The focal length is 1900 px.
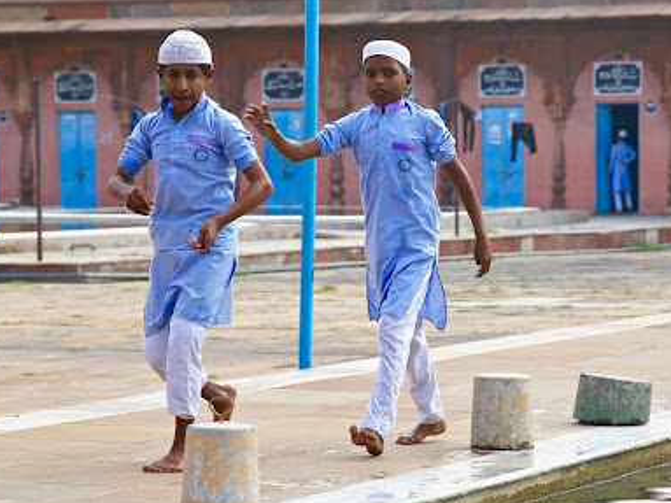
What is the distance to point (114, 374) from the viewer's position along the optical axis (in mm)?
10804

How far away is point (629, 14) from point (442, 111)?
379 cm

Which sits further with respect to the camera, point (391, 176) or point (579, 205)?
point (579, 205)

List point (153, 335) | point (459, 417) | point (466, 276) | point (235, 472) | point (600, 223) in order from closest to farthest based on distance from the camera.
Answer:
1. point (235, 472)
2. point (153, 335)
3. point (459, 417)
4. point (466, 276)
5. point (600, 223)

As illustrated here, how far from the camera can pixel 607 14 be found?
32879 mm

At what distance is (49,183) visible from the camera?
1490 inches

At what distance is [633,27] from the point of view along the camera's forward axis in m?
33.7

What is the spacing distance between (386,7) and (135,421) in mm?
27047

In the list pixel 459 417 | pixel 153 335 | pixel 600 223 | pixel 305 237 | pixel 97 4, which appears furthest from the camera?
pixel 97 4

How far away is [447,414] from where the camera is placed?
851cm

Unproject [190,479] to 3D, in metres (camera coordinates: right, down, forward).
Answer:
(-0.44, 0.69, 5.75)

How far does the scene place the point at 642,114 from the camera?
3388cm

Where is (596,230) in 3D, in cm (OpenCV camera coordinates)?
(388, -31, 2812)

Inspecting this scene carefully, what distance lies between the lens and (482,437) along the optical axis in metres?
7.30

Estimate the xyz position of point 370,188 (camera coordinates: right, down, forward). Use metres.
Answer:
(0.14, -0.24, 7.36)

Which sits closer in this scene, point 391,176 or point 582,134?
point 391,176

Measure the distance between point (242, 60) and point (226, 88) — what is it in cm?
64

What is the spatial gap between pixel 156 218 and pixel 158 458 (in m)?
0.92

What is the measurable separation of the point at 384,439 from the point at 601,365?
142 inches

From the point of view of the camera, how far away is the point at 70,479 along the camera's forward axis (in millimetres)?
6665

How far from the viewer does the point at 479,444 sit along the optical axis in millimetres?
7327

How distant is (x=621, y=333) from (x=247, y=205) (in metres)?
6.42
